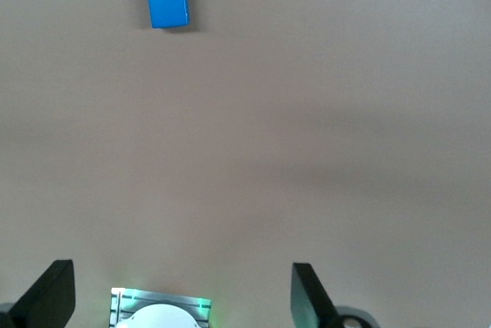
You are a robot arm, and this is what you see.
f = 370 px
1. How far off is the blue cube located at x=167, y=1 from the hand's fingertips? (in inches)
15.8 inches
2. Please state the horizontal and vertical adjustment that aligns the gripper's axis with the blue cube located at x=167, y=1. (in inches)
left 1.7 inches / up 7.8 inches
